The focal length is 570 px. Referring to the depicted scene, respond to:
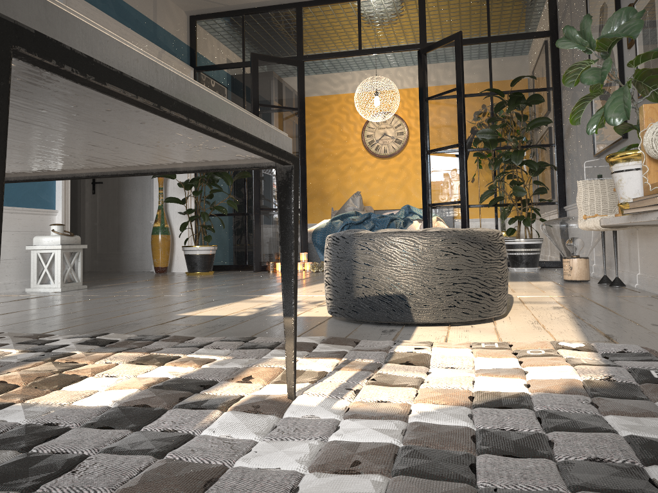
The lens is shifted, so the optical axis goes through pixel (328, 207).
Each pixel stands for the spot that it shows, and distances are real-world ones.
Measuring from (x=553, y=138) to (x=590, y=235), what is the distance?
225 cm

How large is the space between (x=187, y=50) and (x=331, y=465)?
6484mm

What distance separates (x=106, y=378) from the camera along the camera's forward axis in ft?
4.09

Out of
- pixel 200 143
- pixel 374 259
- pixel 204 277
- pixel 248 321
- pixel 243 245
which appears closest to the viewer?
pixel 200 143

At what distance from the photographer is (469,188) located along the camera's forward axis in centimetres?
584

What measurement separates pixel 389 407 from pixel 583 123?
4.33 m

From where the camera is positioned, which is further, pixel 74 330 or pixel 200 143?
pixel 74 330

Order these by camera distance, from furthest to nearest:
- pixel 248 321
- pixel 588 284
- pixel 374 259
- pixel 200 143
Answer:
1. pixel 588 284
2. pixel 248 321
3. pixel 374 259
4. pixel 200 143

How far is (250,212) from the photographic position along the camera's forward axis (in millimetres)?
6388

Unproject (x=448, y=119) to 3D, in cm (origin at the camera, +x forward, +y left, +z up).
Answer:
(564, -119, 87)

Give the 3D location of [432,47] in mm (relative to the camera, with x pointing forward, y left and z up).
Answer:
(5836, -1065, 1643)

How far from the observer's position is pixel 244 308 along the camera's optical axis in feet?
8.83

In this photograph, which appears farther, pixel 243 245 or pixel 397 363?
pixel 243 245

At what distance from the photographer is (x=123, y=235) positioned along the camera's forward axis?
23.0ft

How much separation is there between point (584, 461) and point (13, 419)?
2.93ft

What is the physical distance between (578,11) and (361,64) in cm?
424

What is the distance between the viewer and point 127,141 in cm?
82

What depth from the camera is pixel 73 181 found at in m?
7.06

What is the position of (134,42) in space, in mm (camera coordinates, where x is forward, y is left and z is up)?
(5485, 1875, 1594)

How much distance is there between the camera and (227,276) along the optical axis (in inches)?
208

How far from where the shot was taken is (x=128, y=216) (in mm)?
7001

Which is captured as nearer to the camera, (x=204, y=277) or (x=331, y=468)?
(x=331, y=468)

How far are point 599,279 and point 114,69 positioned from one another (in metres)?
4.07
